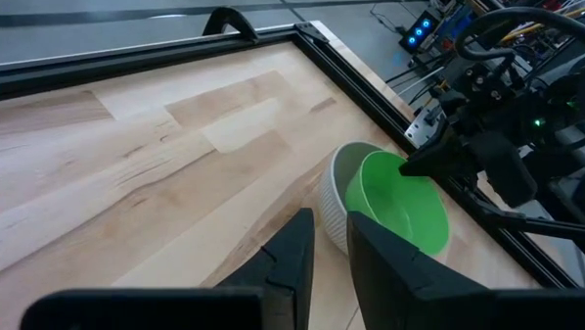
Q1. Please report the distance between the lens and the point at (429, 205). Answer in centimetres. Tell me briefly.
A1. 36.0 cm or so.

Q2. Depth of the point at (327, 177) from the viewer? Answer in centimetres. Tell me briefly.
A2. The depth is 32.2 cm.

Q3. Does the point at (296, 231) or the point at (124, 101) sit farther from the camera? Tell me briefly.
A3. The point at (124, 101) is more distant.

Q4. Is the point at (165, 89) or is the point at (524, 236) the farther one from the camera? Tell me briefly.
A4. The point at (524, 236), by depth.

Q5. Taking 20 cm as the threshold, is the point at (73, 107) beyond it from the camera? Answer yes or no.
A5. Yes

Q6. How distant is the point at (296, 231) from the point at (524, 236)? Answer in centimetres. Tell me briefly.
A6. I'd say 67.8 cm.

